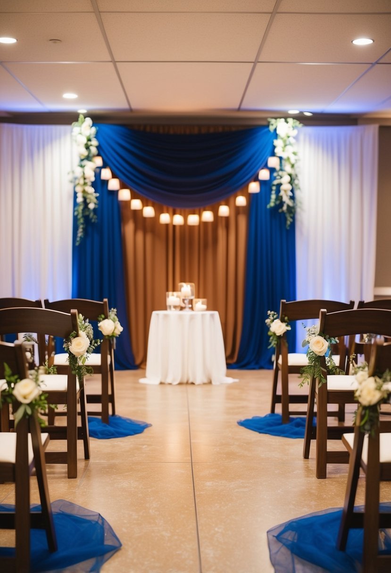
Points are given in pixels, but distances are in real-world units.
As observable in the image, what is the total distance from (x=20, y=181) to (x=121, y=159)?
1.30 meters

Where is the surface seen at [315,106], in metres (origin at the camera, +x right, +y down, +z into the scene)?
(1.44, -2.17, 7.29)

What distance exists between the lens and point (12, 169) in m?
7.61

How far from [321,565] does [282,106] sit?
5911mm

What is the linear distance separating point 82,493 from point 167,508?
0.52 meters

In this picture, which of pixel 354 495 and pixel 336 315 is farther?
pixel 336 315

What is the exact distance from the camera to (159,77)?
237 inches

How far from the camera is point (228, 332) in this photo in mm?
7730

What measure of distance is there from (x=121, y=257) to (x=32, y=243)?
1.13m

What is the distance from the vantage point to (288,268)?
25.3 ft

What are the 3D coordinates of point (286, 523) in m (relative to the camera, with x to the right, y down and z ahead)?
(0.42, 1.09, 2.79)

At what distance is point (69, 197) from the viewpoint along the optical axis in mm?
7621

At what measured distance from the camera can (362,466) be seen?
91.9 inches

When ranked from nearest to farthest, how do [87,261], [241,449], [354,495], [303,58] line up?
[354,495], [241,449], [303,58], [87,261]

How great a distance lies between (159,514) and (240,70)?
431 cm

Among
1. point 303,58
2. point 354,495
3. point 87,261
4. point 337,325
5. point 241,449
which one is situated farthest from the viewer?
point 87,261

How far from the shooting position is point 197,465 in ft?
12.3

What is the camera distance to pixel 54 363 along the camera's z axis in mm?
4699

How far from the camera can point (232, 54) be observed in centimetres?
533

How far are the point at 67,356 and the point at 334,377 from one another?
2215 mm

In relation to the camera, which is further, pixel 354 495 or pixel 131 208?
pixel 131 208

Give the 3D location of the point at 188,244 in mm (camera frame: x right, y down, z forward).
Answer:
(-91, -539, 7812)
